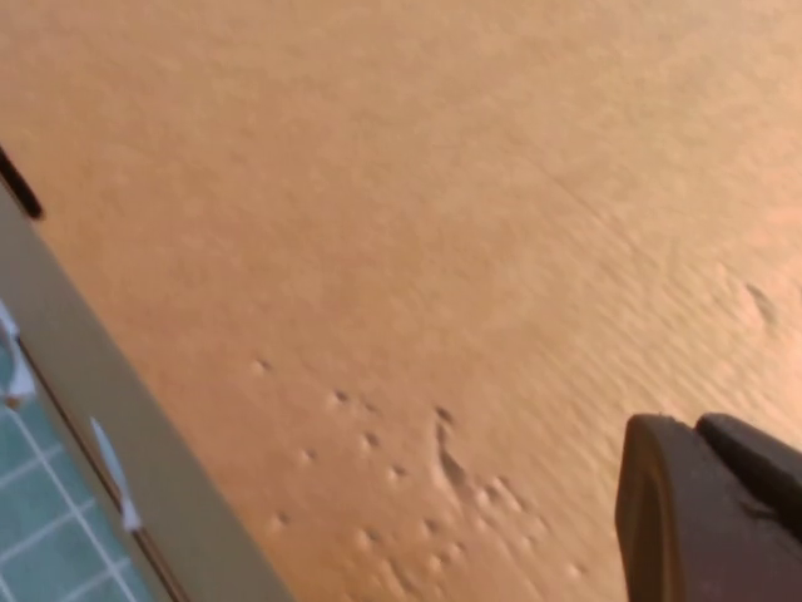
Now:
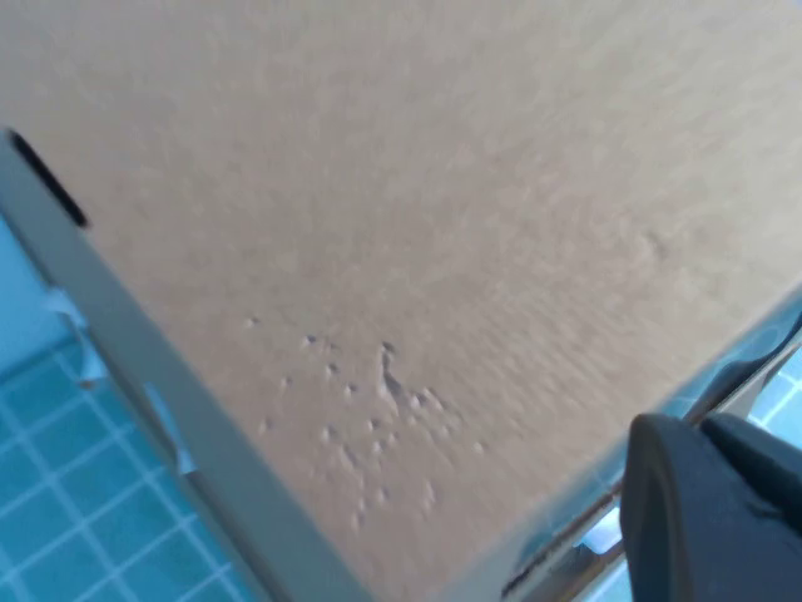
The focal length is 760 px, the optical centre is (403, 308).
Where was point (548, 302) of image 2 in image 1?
[641, 366]
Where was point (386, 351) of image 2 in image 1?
[441, 420]
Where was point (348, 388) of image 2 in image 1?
[393, 470]
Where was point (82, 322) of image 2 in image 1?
[13, 328]
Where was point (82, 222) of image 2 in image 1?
[34, 211]
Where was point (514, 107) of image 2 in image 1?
[582, 118]
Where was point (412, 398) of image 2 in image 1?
[479, 490]
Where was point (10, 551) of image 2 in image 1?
out of view
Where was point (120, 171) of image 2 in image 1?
[89, 153]
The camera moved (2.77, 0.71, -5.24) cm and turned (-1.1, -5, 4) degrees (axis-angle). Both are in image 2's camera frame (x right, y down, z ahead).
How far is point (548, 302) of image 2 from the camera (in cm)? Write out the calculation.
Match in image 1: (641, 366)
Lens distortion: small
With the camera's turn undone = (641, 366) rotated by (1.1, 5, -4) degrees = (719, 333)
Shift in x = 719 − 548 = 171 px
Pixels from centre = 719 − 403 = 316 px
Depth = (focal length × move right − pixels from centre × move ahead) ÷ shift = (760 × 2.77 − 316 × (-5.24)) ÷ 171 = (2105.2 − (-1655.84)) ÷ 171 = 3761.04 ÷ 171 = 22.0 cm
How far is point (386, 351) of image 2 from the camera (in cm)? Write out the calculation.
Match in image 1: (441, 420)
Lens distortion: small
With the camera's turn undone = (441, 420) rotated by (1.1, 5, -4) degrees = (515, 401)
Shift in x = 515 − 386 = 129 px
Pixels from centre = 515 − 403 = 112 px
Depth = (focal length × move right − pixels from centre × move ahead) ÷ shift = (760 × 2.77 − 112 × (-5.24)) ÷ 129 = (2105.2 − (-586.88)) ÷ 129 = 2692.08 ÷ 129 = 20.9 cm
